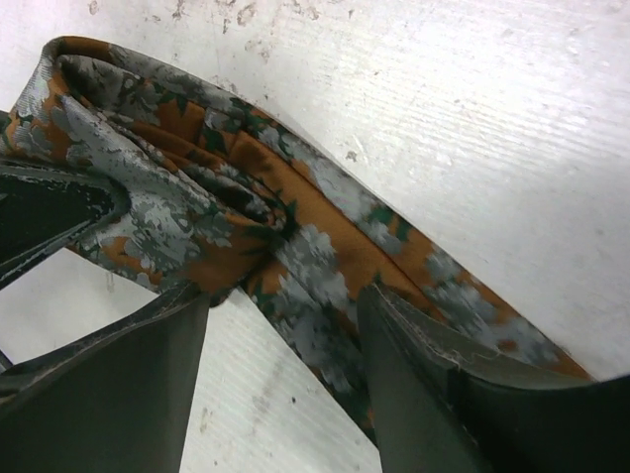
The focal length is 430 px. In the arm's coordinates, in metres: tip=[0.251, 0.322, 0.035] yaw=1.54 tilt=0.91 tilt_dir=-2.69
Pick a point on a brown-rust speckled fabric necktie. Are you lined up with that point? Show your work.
Brown-rust speckled fabric necktie: pixel (212, 169)
Spot straight below the gripper: (309, 279)
Error right in the picture ~ -0.026 m
Error up in the picture ~ 0.042 m
Picture right, in the arm's axes = (cos(yaw), sin(yaw)) = (cos(1.54), sin(1.54)) = (0.031, 1.000)
Picture up, in the arm's axes = (-sin(yaw), cos(yaw)) = (-1.000, 0.031)
Move = error right * picture right + error up * picture up = -0.026 * (0.031, 1.000) + 0.042 * (-1.000, 0.031) = (-0.043, -0.025) m
Goal = tip + move = (0.251, 0.322) + (-0.043, -0.025) = (0.208, 0.297) m
Distance to move = sqrt((-0.043)**2 + (-0.025)**2) = 0.050 m
Lined up (within 0.02 m)? 0.050 >= 0.02, so no
